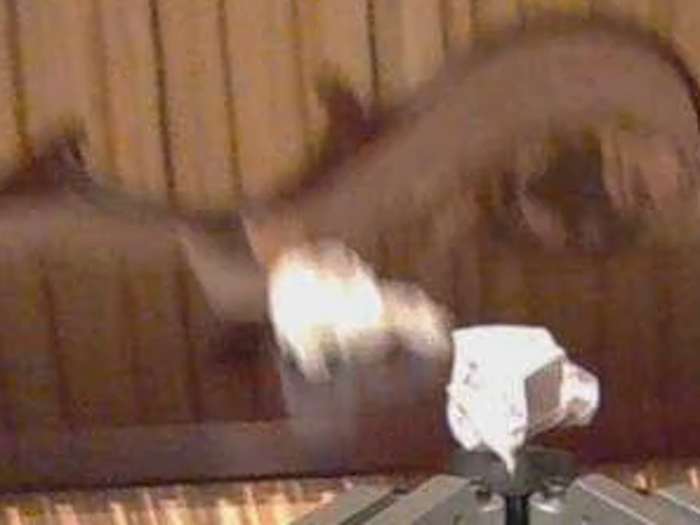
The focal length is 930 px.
In the comparison between the surface at 29,163 and the surface at 55,88, the closer to the camera is the surface at 29,163.
Looking through the camera, the surface at 272,135 is about 253 cm away.
distance from the surface at 269,36 to the surface at 90,67 is roughly 48 cm
In camera coordinates, the surface at 439,208 has a depth of 174 cm.
